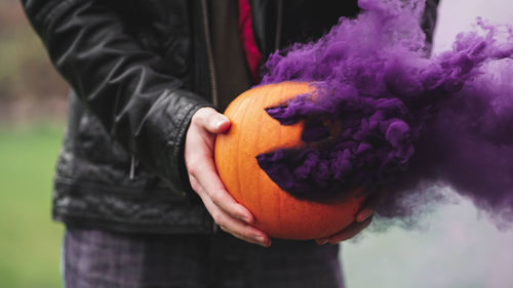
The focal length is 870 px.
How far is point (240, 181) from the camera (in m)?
1.12
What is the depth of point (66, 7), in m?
1.31
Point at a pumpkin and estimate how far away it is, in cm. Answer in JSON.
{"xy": [258, 182], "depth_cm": 111.6}
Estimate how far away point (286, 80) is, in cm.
113.7
